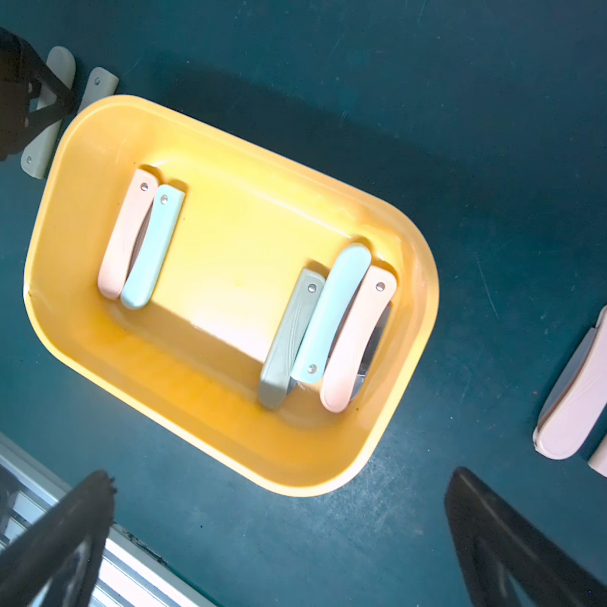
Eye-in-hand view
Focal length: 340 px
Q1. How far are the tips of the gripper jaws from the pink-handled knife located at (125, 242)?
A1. About 22.8 centimetres.

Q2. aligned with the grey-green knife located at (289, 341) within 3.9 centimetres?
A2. No.

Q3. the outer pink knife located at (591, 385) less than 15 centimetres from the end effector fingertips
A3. No.

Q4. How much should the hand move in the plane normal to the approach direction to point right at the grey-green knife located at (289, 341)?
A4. Right by 1.6 centimetres, down by 4.8 centimetres.

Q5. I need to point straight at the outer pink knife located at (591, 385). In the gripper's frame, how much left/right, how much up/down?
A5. Right by 19.7 centimetres, down by 4.8 centimetres.

